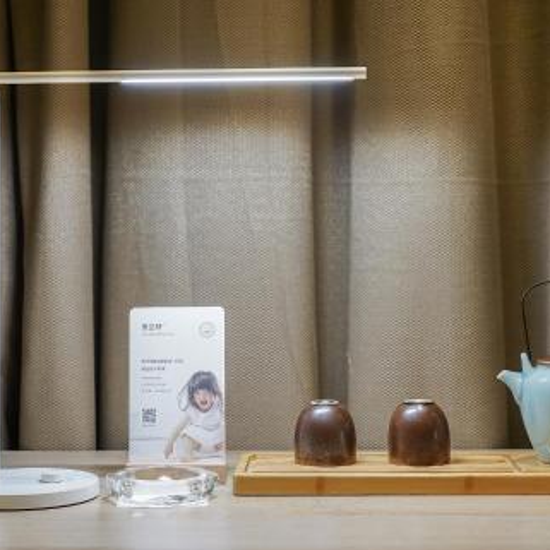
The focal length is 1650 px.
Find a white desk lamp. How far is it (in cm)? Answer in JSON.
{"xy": [55, 478], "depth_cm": 156.2}
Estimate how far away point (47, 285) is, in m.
1.717
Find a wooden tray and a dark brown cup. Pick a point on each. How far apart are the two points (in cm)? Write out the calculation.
Wooden tray: at (444, 478), depth ≈ 154.5 cm
Dark brown cup: at (324, 436), depth ≈ 158.8 cm
Difference in the image plane ≈ 11.7 cm
Depth difference = 158.8 - 154.5 = 4.3 cm
Total distance = sqrt(difference in the image plane^2 + depth difference^2) = sqrt(11.7^2 + 4.3^2) = 12.5 cm
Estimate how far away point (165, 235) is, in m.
1.747
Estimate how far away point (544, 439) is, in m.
1.589
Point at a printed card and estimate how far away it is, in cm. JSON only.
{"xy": [177, 386], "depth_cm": 166.3}
